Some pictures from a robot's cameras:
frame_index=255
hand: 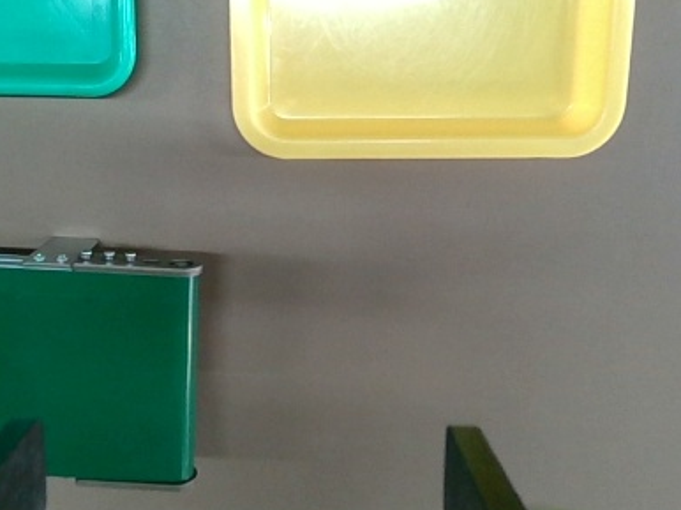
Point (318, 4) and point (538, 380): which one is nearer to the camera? point (318, 4)
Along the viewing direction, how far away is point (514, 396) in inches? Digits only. 21.6
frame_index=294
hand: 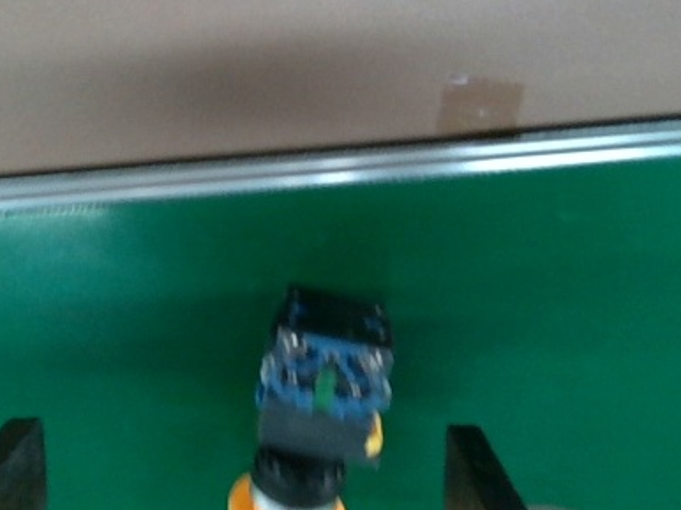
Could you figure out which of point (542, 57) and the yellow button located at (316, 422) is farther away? point (542, 57)
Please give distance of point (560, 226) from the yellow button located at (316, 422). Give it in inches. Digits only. 3.5
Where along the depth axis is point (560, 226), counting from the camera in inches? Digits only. 7.9
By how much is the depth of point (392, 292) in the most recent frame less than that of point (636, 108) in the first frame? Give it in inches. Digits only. 10.9
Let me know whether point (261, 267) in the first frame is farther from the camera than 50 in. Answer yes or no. no
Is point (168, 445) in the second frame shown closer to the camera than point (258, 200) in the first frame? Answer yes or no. yes
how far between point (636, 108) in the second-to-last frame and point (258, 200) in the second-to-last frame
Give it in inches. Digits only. 10.9
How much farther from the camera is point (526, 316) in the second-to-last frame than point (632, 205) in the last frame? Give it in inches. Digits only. 13.1
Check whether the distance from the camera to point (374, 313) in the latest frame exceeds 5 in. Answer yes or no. yes
